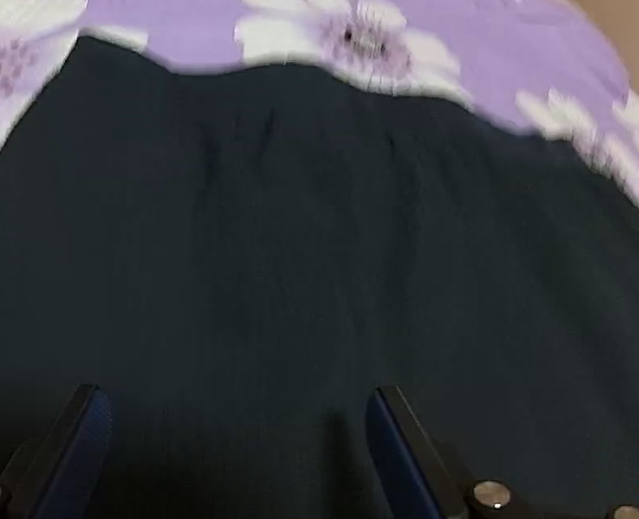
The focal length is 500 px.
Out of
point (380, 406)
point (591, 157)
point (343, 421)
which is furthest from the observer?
point (591, 157)

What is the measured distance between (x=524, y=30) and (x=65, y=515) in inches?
31.33

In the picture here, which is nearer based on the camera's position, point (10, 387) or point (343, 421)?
point (10, 387)

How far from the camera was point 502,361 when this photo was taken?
22.1 centimetres

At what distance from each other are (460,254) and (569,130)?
0.365 m

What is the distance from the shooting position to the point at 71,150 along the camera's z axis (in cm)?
19.3

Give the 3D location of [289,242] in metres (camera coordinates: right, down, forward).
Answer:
(-0.013, -0.007, 0.217)

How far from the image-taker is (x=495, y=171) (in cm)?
30.1

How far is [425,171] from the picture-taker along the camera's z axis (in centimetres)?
26.7

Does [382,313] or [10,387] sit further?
[382,313]

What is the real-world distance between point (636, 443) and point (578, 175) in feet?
0.720

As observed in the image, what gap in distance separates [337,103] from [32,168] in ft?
0.573

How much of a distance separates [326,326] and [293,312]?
0.015 metres

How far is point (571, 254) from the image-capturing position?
286mm

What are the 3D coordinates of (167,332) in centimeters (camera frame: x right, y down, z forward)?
(-5.3, 2.6, 17.0)

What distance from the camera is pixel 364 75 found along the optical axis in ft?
1.239

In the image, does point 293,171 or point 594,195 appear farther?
point 594,195

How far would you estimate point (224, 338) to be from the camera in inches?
6.98

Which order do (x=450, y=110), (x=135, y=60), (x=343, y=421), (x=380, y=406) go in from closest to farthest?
(x=380, y=406) < (x=343, y=421) < (x=135, y=60) < (x=450, y=110)

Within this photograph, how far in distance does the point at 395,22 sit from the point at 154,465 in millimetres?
494

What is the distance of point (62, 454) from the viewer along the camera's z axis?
8.1 centimetres

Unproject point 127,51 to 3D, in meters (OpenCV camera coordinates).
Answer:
(-0.105, -0.118, 0.248)

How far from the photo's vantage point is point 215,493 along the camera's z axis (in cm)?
13.6
